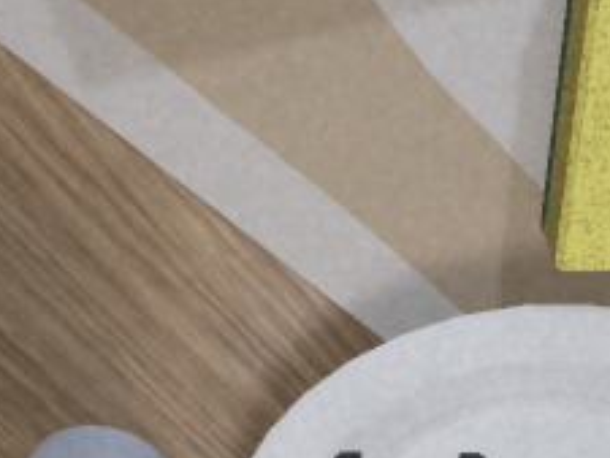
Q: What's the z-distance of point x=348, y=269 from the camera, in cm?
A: 24.8 cm
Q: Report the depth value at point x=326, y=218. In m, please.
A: 0.241 m
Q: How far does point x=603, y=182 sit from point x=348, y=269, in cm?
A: 8.1 cm
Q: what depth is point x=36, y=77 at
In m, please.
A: 0.233 m
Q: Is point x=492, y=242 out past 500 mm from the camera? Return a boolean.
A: False
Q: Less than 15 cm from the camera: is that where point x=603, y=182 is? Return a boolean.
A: False
